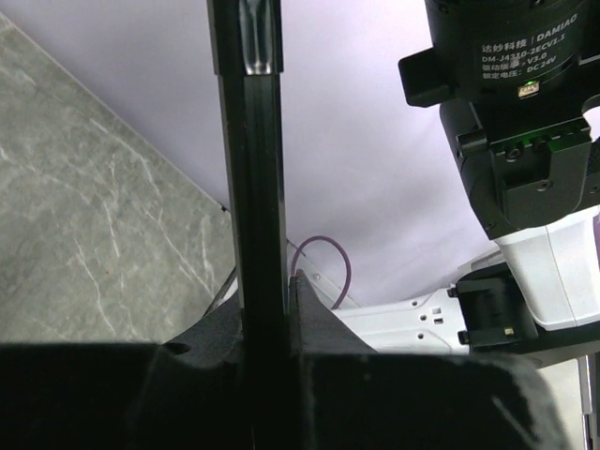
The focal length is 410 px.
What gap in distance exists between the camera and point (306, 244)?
0.74 meters

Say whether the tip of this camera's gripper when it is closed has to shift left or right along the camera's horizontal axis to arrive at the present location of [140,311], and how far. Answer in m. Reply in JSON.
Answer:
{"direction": "left", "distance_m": 0.197}

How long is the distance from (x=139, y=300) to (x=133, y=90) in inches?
13.29

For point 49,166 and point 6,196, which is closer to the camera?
point 6,196

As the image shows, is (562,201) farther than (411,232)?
No

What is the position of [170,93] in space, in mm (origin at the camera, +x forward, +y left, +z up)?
(624, 201, 203)

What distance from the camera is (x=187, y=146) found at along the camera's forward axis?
0.67 meters

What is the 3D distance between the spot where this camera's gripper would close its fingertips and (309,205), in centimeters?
53.6

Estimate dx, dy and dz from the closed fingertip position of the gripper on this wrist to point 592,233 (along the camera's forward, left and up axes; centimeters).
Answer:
(9.2, -18.2, 1.3)

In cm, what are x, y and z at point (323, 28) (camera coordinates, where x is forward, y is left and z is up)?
(51.0, -3.0, 24.8)

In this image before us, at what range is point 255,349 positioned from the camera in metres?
0.08

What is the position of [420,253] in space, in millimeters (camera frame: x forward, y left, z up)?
(684, -204, -48)

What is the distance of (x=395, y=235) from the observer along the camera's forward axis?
67.4 centimetres

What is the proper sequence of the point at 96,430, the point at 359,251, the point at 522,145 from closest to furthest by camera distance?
the point at 96,430 < the point at 522,145 < the point at 359,251

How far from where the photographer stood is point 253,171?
2.83 inches

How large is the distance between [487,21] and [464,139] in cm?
5.5

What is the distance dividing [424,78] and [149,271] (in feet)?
1.52

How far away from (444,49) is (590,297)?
236mm

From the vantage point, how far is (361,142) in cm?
58.9

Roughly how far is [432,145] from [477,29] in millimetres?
443

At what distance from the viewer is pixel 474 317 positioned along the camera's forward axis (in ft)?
1.22

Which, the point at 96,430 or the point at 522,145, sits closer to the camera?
the point at 96,430

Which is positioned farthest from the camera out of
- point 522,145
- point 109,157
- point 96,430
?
point 109,157

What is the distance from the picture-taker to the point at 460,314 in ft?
1.23

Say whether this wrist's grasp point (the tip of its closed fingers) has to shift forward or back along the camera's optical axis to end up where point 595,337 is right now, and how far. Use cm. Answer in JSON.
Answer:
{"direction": "forward", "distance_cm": 15.5}

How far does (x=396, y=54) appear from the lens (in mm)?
506
